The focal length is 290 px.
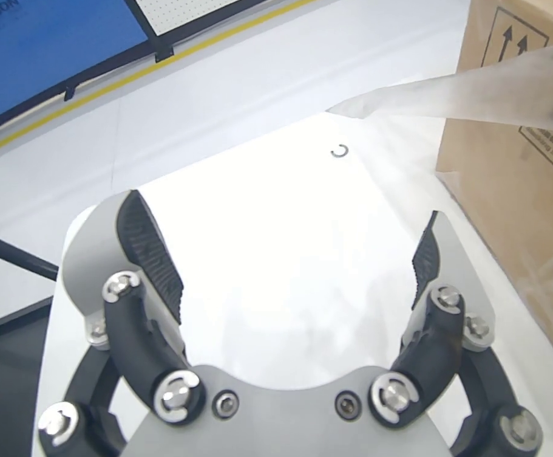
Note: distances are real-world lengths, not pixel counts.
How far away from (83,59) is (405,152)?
2341 millimetres

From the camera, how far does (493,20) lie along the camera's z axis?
123 mm

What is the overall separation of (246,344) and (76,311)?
0.628 ft

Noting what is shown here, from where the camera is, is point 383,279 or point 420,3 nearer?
point 383,279

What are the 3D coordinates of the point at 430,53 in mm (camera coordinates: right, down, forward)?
(696, -790, 1200)

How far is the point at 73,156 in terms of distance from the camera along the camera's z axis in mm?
1597

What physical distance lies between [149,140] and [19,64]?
1185mm

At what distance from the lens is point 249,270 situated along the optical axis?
26.6 centimetres

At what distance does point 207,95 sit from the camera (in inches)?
59.87

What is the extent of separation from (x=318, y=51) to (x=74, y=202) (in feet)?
4.73

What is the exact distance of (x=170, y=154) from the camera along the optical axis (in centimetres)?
136.6

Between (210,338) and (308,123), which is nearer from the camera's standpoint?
(210,338)

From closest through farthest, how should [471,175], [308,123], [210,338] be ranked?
[471,175] < [210,338] < [308,123]

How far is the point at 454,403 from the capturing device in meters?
0.18

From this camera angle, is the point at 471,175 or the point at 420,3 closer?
the point at 471,175

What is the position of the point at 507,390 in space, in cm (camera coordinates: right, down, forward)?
(6.0, 4.2, 7.3)

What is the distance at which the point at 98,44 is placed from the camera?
1.76 meters

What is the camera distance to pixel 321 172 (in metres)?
0.29

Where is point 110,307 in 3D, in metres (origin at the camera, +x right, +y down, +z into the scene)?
(-0.042, 0.020, 0.075)

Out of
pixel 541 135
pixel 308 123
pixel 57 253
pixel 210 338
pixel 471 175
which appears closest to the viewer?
pixel 541 135

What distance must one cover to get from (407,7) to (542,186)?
1.82m

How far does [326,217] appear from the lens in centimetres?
26.9

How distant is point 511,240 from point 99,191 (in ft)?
5.15
